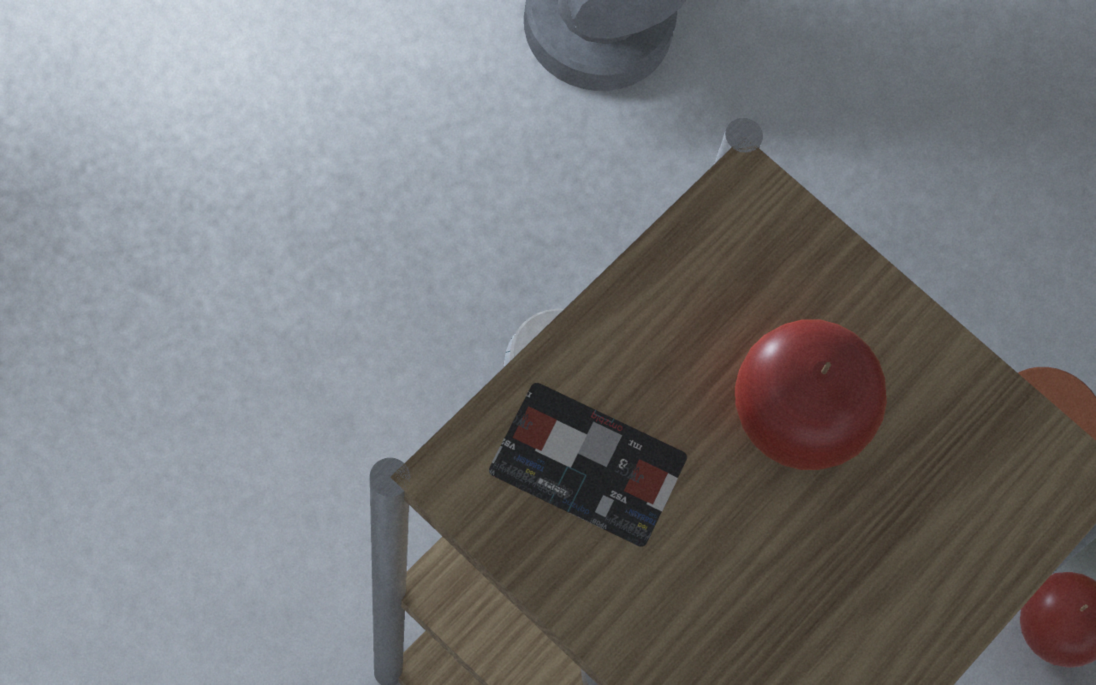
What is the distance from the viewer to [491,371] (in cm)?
157.7

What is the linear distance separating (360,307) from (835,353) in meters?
0.638

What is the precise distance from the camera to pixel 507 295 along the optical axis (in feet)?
5.246

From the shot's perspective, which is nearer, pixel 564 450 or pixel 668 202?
pixel 564 450

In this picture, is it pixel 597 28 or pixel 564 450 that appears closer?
pixel 564 450

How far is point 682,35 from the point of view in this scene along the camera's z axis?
1686mm

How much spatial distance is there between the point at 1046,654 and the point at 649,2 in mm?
548

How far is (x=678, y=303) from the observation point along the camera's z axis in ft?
3.569

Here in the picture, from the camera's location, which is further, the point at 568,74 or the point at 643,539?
the point at 568,74

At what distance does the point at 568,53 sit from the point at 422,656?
47.7 centimetres

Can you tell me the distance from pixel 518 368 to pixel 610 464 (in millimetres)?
68

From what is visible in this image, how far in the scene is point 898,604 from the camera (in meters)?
1.041

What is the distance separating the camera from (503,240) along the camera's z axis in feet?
5.296

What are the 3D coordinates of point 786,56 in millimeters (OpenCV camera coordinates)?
(189, -226, 1686)

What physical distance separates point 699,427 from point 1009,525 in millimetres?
161

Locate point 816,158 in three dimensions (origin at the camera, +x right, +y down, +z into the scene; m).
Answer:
(0.209, -0.143, 1.657)

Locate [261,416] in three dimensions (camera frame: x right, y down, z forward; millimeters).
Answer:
(-209, 54, 1552)

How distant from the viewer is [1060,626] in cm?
148.1

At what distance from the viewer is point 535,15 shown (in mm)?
1643

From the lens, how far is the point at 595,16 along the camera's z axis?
155.7cm

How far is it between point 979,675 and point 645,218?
0.421m
